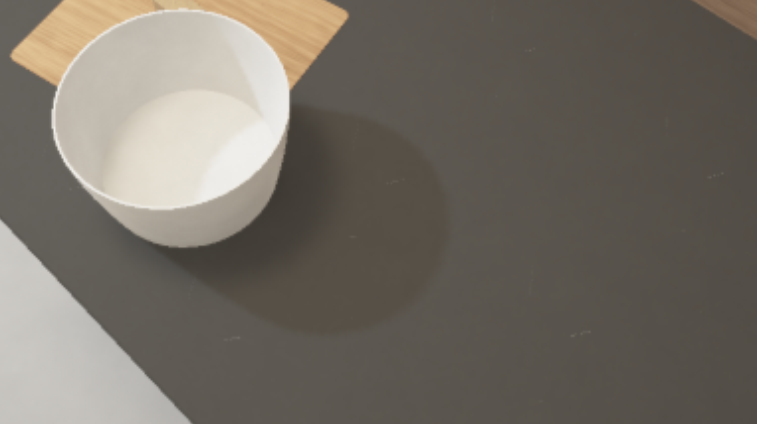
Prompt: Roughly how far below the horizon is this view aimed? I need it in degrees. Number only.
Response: 64

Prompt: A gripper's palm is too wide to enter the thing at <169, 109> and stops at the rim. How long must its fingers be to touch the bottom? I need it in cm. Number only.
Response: 10.4

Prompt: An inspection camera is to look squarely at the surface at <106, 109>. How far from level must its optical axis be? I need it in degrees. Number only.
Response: 9

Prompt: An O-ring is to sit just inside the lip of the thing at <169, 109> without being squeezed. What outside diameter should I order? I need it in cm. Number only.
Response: 19.5

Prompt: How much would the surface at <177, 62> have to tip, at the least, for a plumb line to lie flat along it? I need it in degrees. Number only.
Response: 9

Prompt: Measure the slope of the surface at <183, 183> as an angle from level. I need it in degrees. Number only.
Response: 0

